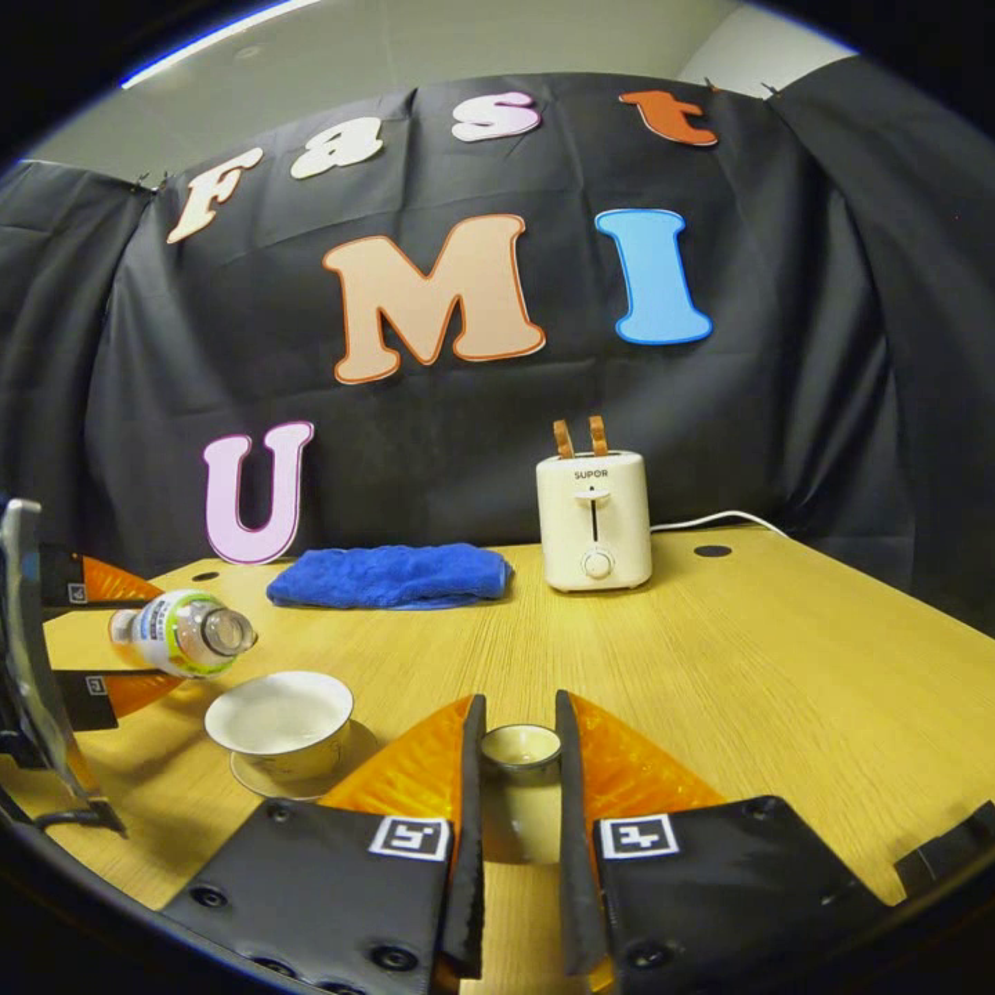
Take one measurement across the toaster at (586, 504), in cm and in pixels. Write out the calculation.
Real size ≈ 12.9 cm
Endpoints: (538, 509), (646, 500)
Apparent size = sqrt((646 - 538)^2 + (509 - 500)^2) = 108 px
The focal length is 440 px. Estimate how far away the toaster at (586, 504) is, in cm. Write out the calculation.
Distance from the camera = focal length * real size / apparent size = 440 * 12.9 / 108 = 52.6 cm
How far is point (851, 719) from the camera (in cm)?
18.9
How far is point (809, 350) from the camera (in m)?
0.626
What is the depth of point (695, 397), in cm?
69.8
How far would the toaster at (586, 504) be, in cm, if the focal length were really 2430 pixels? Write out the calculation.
Distance from the camera = focal length * real size / apparent size = 2430 * 12.9 / 108 = 290.2 cm
